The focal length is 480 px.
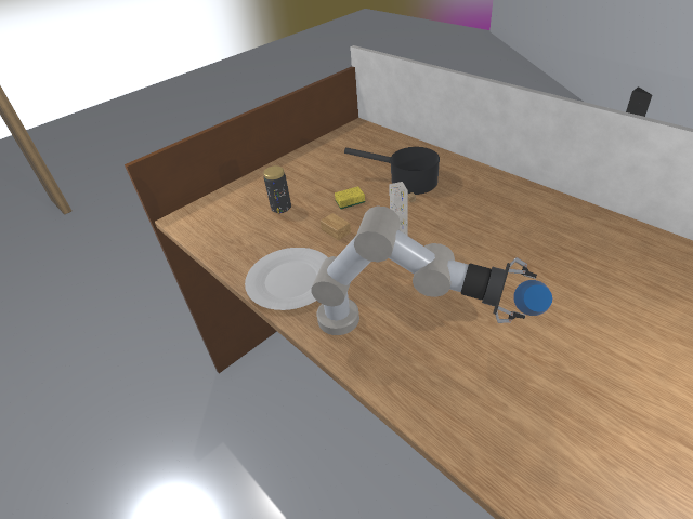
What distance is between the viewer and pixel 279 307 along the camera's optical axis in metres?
1.291

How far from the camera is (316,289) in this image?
1129mm

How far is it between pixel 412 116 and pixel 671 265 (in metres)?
1.060

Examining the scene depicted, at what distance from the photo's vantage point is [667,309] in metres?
1.189

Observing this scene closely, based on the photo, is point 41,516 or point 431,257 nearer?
point 431,257

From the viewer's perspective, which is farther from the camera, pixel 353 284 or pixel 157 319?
pixel 157 319

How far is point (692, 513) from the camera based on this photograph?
0.845 meters

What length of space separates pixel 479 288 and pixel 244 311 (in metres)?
1.409

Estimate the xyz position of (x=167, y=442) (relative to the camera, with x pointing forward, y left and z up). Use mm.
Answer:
(2017, 758, -777)

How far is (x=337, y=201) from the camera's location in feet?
5.410

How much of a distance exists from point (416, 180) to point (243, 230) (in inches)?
23.97

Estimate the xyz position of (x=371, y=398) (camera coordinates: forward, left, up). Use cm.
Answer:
(107.3, -5.7, -31.3)

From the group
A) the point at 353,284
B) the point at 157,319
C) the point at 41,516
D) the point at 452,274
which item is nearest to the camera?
the point at 452,274

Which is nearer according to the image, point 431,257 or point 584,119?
point 431,257

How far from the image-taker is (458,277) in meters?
1.036

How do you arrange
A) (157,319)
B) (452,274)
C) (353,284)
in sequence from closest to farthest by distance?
(452,274)
(353,284)
(157,319)

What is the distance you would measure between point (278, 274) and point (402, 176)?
0.556 meters

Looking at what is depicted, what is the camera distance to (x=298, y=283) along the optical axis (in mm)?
1369

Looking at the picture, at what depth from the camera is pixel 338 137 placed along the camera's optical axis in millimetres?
2030

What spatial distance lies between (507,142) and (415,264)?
0.853 m

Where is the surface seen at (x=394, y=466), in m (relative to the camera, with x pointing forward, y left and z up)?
(1.857, -0.188, -0.808)

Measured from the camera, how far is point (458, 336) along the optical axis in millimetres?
1182

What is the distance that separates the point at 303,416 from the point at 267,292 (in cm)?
91.4
